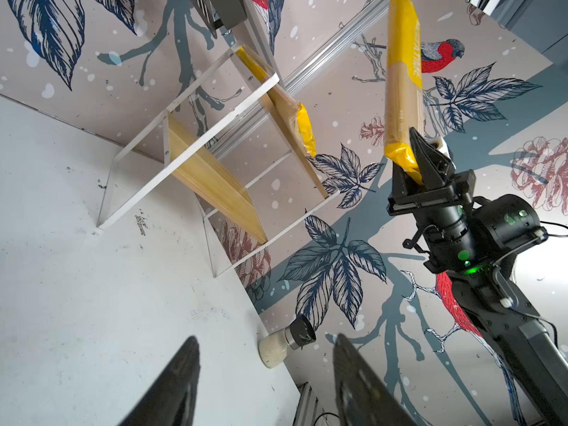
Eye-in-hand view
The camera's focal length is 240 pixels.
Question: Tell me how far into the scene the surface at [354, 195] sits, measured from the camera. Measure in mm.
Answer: Approx. 711 mm

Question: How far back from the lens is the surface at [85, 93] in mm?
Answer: Approx. 453 mm

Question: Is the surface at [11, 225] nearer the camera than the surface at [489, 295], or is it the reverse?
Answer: The surface at [11, 225]

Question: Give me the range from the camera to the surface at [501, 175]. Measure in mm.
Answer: Approx. 625 mm

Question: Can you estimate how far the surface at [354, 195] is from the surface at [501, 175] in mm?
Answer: Approx. 338 mm

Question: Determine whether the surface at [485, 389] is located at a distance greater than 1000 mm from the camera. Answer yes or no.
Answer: No

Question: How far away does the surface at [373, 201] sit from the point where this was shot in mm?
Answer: Approx. 696 mm

